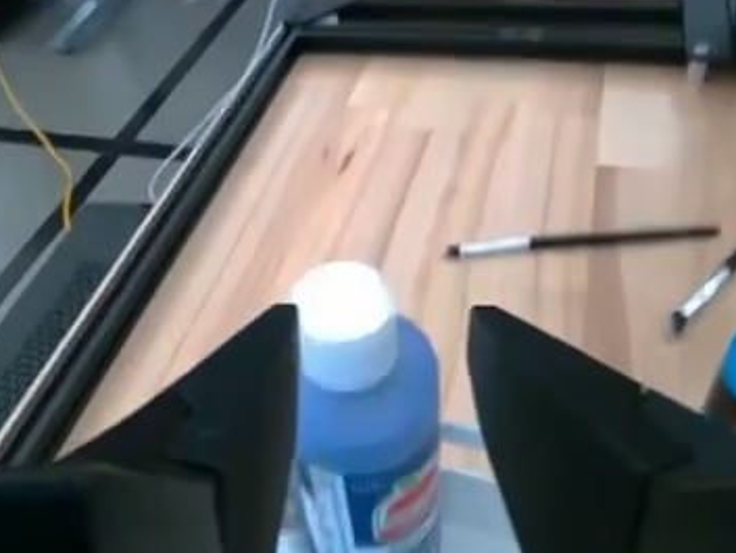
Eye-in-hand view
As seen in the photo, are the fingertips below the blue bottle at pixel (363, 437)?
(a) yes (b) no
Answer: b
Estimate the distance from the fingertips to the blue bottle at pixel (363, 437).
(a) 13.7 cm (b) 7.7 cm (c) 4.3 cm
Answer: b
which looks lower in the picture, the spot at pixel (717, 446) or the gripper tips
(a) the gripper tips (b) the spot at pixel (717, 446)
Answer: b
